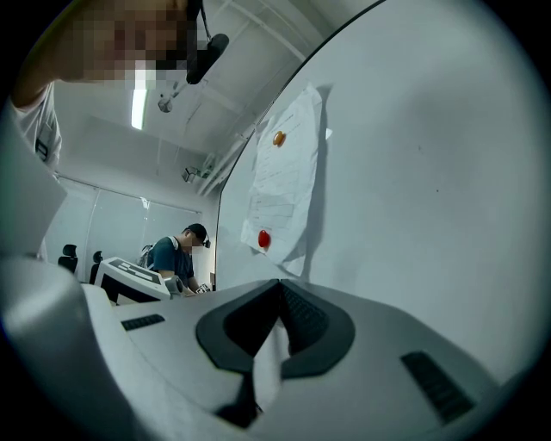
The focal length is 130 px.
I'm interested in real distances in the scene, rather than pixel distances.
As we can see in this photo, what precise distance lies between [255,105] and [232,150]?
907mm

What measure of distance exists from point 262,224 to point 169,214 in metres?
3.070

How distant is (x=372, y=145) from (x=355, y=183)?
3.8cm

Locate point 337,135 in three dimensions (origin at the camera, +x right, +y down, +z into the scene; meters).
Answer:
(0.065, -0.091, 0.122)

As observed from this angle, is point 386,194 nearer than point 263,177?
Yes

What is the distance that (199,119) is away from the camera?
1.908m

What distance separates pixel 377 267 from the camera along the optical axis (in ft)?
0.258

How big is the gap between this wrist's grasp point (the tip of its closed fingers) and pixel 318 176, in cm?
11.9

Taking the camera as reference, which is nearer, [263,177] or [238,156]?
[263,177]

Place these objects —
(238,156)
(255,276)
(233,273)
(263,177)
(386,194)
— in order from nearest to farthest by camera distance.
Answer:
(386,194)
(255,276)
(263,177)
(233,273)
(238,156)

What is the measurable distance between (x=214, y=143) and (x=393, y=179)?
10.680 feet

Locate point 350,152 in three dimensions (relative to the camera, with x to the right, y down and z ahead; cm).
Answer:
(7.0, -6.3, 10.8)

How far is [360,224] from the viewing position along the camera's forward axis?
96 millimetres

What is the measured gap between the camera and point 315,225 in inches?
5.34

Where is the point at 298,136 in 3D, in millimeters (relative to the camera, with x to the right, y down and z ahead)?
(31, -125, 178)

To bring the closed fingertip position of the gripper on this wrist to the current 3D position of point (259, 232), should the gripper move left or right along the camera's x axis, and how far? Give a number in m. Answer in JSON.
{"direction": "left", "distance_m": 0.027}

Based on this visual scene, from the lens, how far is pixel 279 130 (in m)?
0.236

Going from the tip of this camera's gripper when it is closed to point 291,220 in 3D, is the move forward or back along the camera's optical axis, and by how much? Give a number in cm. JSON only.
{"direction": "forward", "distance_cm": 6.0}

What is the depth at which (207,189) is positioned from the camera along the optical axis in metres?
2.755

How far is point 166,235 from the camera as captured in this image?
216.9 centimetres

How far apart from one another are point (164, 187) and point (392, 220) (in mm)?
3503

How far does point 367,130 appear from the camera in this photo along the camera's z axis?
0.304 ft

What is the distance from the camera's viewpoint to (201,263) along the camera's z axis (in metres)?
2.494

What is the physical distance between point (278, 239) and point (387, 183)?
0.146m

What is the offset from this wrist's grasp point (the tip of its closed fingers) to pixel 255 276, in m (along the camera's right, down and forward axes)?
(-0.036, 0.058, 0.130)

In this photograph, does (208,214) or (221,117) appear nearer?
(221,117)

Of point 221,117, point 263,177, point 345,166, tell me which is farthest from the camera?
point 221,117
